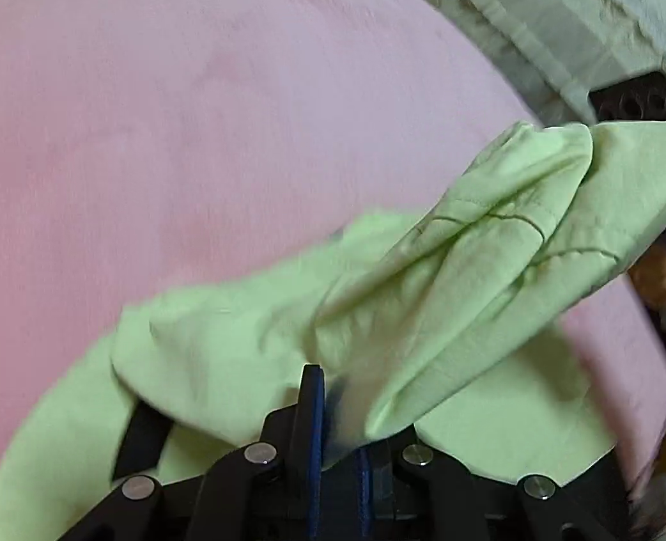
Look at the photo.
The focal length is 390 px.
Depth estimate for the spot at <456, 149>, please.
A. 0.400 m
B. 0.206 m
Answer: A
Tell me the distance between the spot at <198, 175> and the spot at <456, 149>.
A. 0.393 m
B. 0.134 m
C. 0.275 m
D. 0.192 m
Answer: C
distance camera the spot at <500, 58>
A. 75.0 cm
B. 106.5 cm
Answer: B
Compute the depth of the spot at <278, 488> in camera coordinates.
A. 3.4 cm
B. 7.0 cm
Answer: B
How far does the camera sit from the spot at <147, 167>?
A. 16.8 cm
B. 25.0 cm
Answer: B
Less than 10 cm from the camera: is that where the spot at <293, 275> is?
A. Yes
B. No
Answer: B
